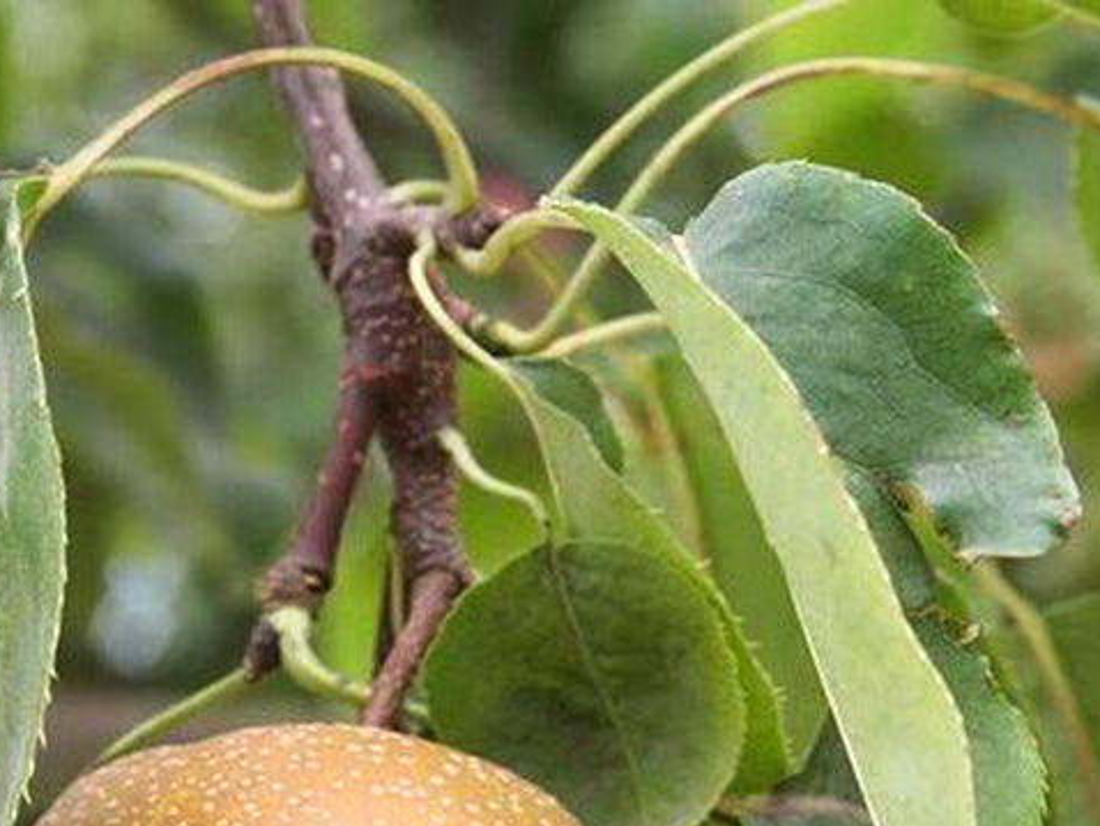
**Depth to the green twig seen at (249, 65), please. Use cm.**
55.2 cm.

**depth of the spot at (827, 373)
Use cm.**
50.8 cm.

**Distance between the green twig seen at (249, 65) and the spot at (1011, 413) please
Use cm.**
10.1 cm.

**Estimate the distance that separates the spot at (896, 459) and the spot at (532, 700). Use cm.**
5.8 cm.

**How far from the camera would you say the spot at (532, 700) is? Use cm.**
54.7 cm.

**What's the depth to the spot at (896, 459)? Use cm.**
50.8 cm.

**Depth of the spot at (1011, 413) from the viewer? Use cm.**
50.7 cm.

